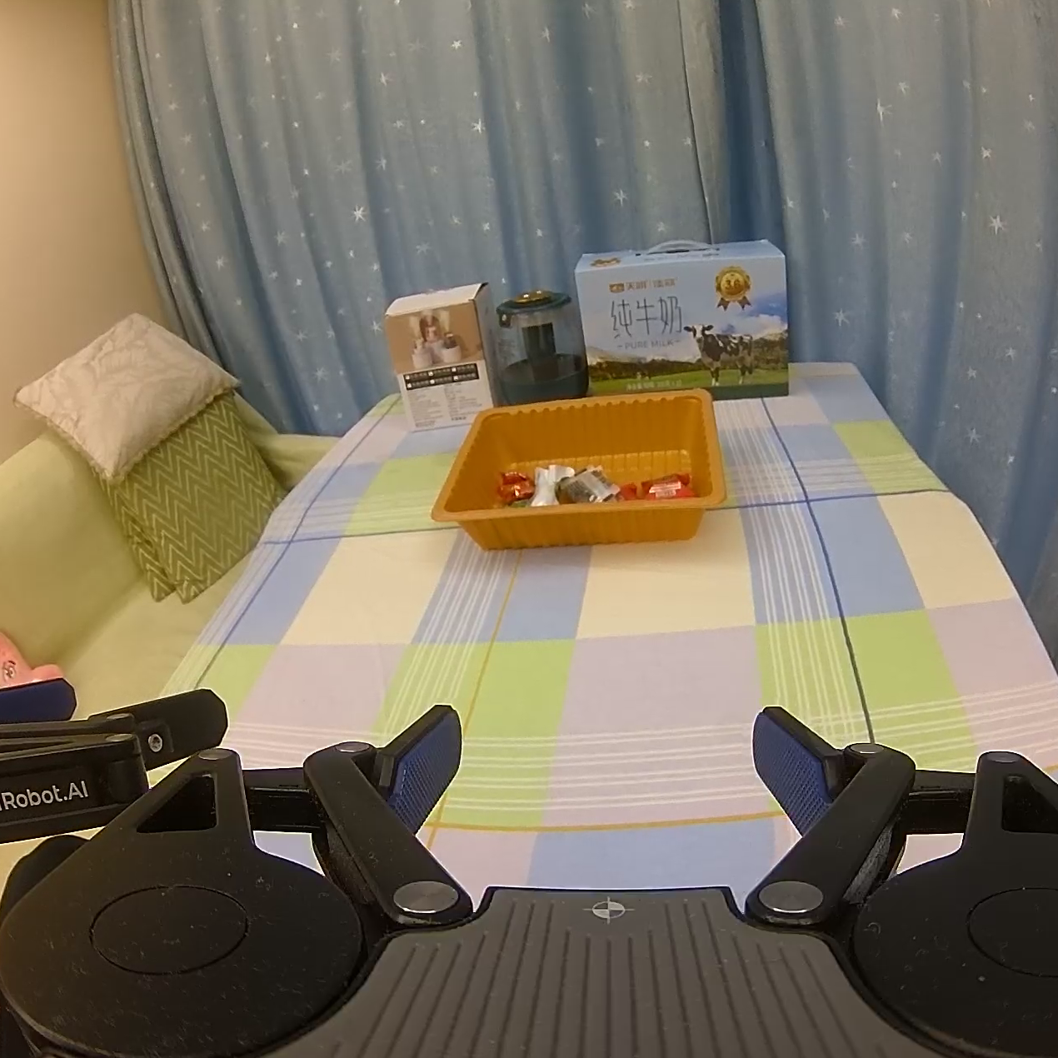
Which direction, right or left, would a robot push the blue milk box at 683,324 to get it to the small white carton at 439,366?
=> left
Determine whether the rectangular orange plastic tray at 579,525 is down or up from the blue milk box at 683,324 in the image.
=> down
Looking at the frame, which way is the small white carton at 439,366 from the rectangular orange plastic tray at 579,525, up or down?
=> up
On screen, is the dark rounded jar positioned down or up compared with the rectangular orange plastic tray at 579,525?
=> up
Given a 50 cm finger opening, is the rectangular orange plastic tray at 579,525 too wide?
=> no
